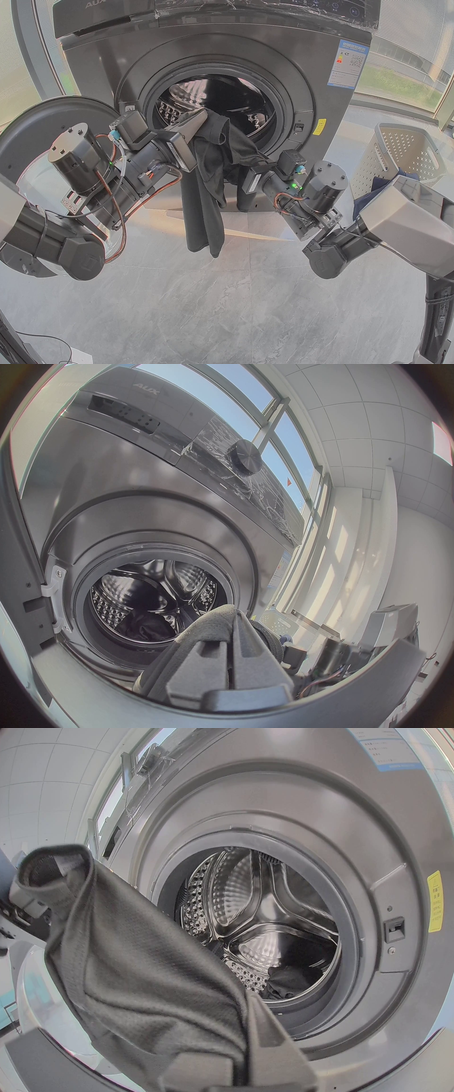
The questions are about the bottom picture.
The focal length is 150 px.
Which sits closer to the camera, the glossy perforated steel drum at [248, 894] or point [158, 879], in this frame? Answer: Point [158, 879] is nearer.
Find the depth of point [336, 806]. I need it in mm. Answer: Roughly 88 millimeters from the viewpoint.
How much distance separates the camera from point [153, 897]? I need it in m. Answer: Depth: 0.227 meters.
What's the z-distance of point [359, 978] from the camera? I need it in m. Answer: I'd say 0.106 meters.
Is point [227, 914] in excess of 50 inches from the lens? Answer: No.
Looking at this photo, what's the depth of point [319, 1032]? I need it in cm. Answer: That's 13.8 centimeters.
